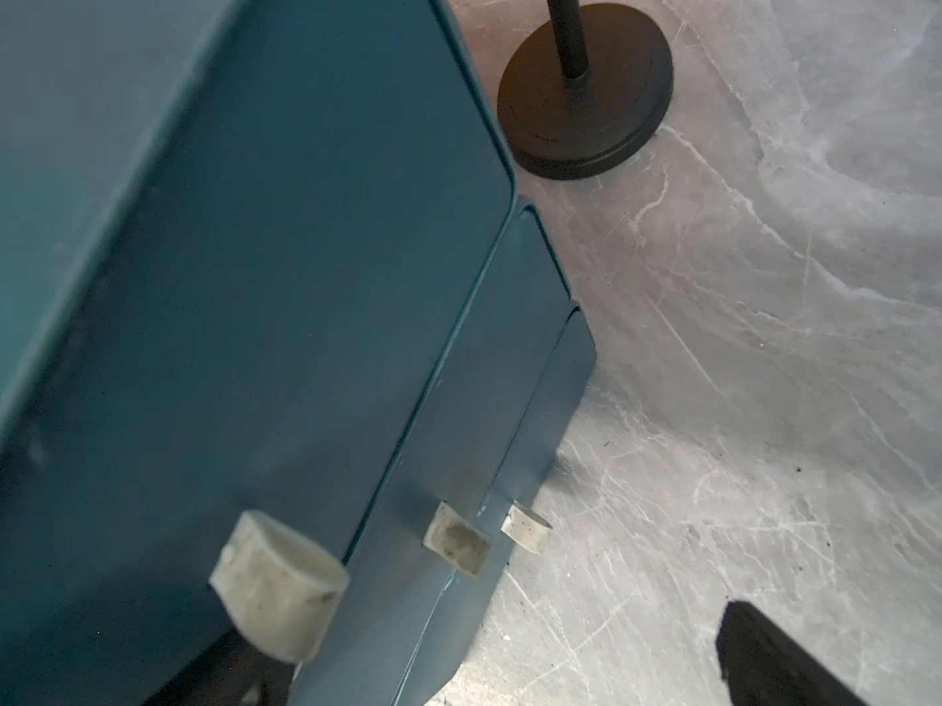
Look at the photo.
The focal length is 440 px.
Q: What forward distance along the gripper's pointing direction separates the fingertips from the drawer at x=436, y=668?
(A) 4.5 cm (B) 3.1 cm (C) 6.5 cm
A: C
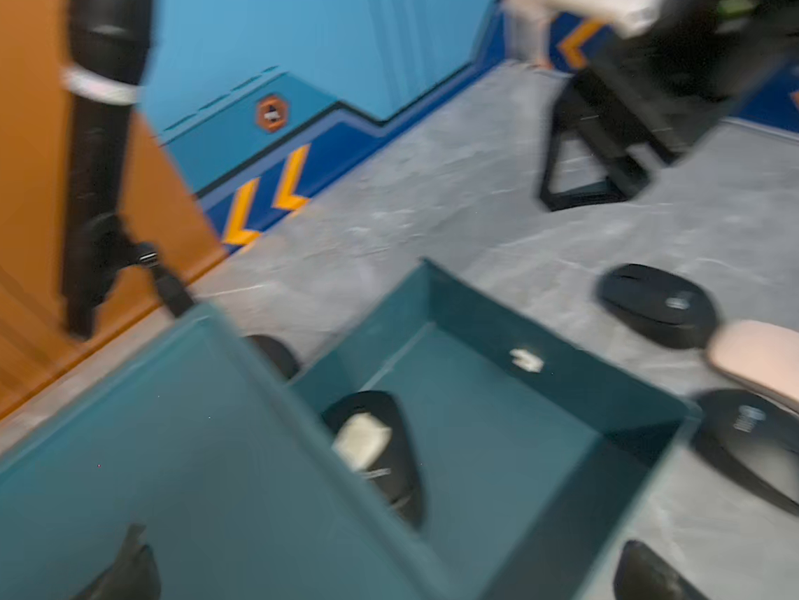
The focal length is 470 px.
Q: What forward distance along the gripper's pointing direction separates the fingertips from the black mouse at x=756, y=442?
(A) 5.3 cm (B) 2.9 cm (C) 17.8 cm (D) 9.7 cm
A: C
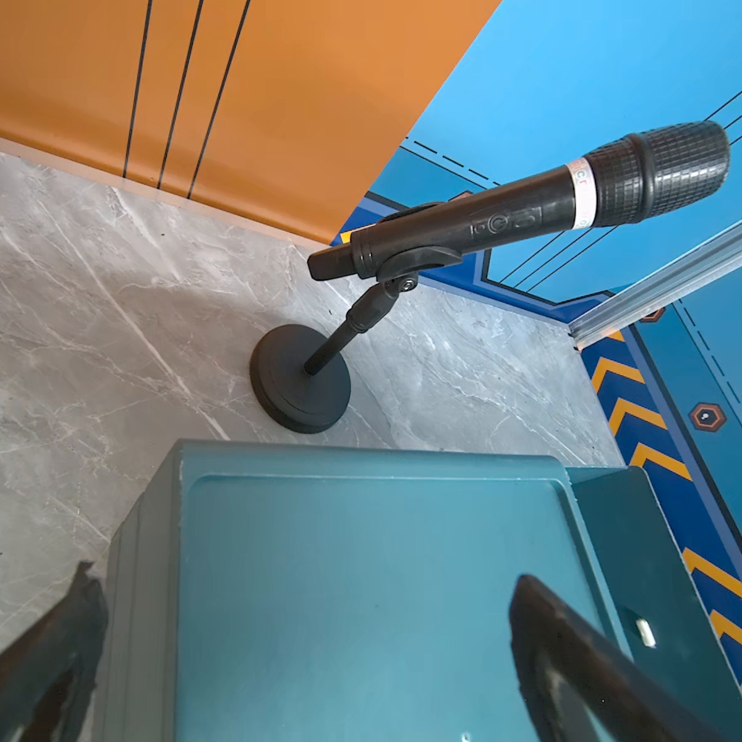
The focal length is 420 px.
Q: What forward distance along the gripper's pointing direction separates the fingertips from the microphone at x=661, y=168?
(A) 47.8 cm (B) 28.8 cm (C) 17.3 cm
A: C
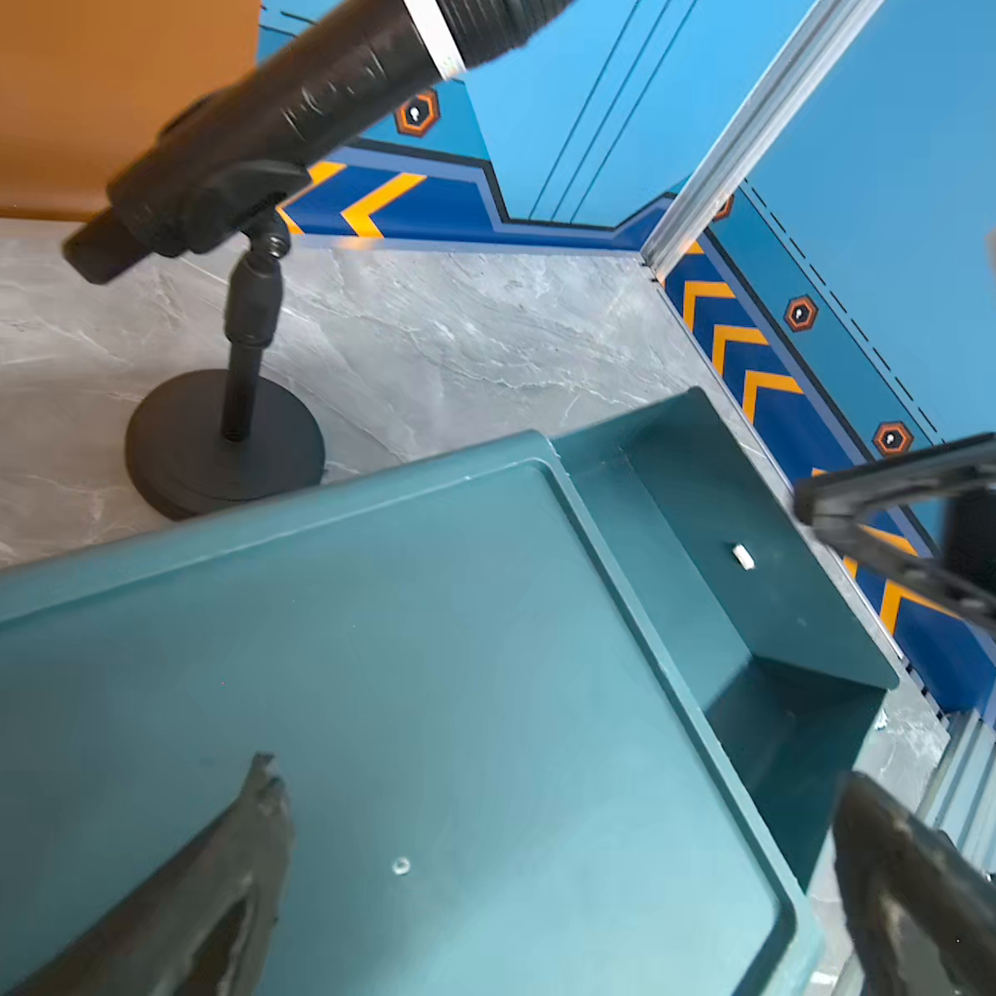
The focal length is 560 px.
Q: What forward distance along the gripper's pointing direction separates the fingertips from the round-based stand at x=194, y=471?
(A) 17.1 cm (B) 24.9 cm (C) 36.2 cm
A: B
